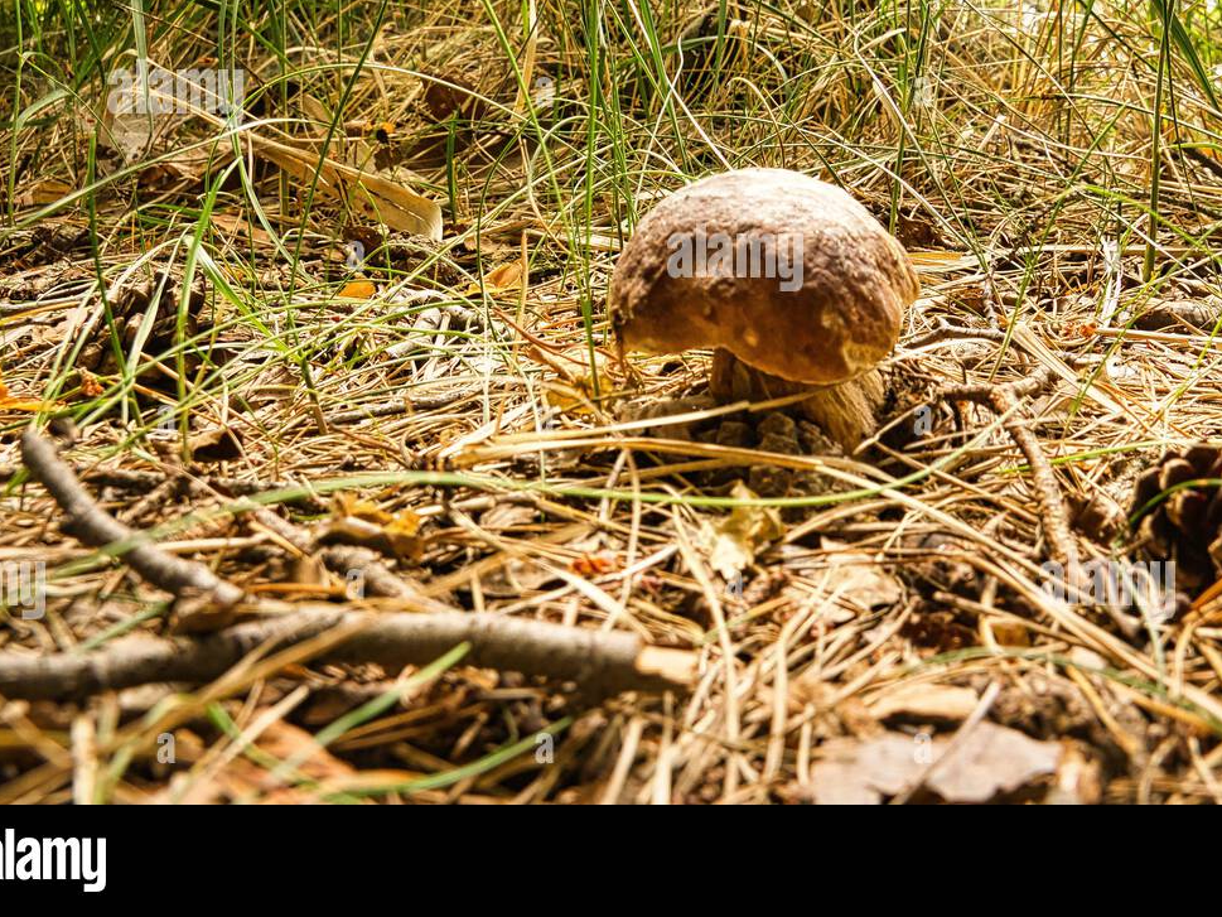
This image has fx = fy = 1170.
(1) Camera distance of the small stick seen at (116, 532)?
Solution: ~24.3 cm
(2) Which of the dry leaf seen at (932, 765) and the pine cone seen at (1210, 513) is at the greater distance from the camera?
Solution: the pine cone
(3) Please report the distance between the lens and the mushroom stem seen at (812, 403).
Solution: ~32.5 cm
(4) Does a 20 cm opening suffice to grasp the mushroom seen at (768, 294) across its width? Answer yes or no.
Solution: yes
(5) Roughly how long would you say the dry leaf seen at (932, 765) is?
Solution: ~4.3 cm
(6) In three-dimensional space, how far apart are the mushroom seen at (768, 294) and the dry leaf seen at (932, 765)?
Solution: ~12.5 cm
